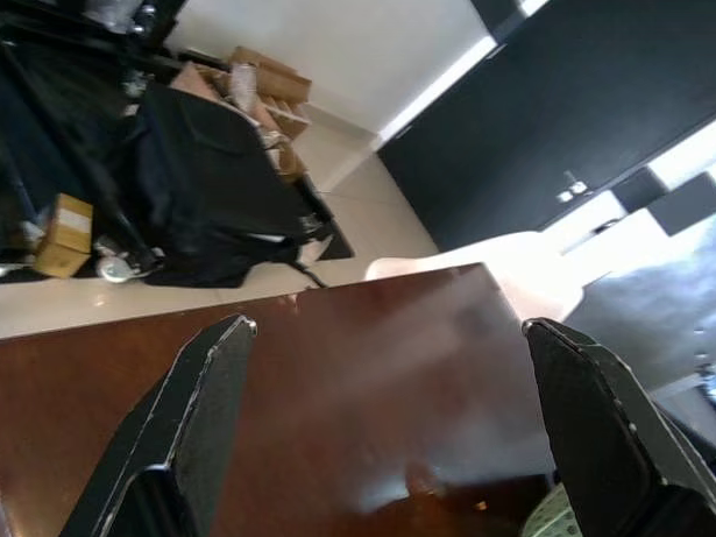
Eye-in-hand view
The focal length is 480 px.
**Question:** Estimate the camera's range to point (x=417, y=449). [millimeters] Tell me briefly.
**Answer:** Estimated at 322 mm.

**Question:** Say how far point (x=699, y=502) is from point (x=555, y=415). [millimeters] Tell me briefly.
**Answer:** My estimate is 34 mm.

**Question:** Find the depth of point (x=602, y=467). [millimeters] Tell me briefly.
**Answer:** Point (x=602, y=467) sits about 77 mm away.

